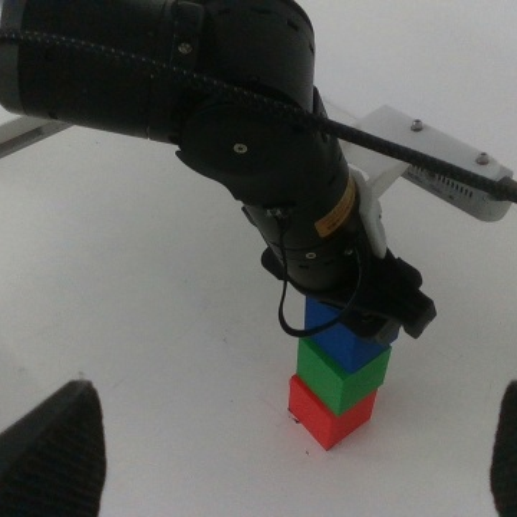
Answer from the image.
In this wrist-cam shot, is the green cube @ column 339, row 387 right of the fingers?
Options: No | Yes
Yes
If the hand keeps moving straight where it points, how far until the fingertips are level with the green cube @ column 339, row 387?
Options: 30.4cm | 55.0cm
30.4cm
